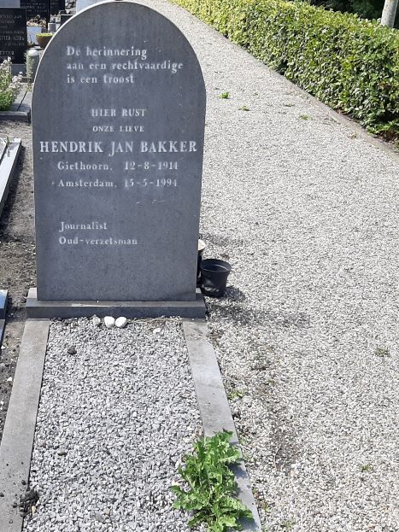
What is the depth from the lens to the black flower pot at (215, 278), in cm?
540.2
